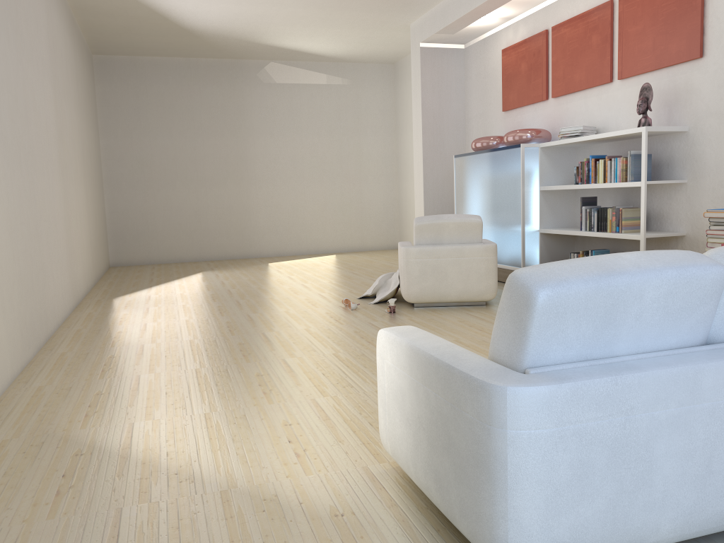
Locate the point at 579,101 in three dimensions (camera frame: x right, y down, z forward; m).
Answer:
(2.37, -1.86, 6.85)

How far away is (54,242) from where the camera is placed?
563 cm

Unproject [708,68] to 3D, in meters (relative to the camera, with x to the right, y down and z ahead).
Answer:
(2.89, -1.69, 5.23)

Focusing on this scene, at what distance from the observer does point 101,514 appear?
2138mm

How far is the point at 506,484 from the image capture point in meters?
1.56

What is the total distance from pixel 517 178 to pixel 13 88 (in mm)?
4849

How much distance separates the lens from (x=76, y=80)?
26.5 feet

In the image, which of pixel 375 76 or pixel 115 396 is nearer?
pixel 115 396

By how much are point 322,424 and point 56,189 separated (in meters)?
4.34

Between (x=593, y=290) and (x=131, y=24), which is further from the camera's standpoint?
(x=131, y=24)

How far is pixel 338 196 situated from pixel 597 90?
623 cm

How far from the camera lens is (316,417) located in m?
3.01

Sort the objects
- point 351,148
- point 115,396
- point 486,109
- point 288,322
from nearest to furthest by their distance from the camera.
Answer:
point 115,396 → point 288,322 → point 486,109 → point 351,148

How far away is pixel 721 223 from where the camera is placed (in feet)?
15.5

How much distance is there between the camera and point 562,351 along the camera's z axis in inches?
65.9

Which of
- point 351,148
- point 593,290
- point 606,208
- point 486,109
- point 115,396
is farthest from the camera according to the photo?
point 351,148

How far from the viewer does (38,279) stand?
4808mm

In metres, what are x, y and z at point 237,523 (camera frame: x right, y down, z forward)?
(-0.40, 0.82, 2.04)

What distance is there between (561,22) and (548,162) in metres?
1.63

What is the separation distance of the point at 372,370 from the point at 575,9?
200 inches

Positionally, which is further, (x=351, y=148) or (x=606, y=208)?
(x=351, y=148)

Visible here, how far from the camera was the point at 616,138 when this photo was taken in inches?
237

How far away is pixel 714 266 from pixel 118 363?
3.64 m
